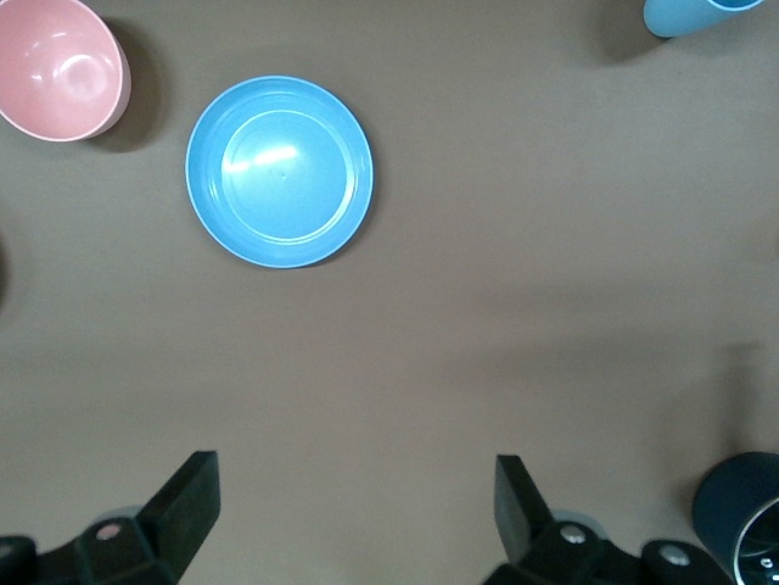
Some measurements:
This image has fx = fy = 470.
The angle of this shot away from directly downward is 10°.
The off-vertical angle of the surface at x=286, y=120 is 85°.
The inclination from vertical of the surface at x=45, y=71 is 69°.
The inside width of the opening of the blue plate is 0.187 metres.
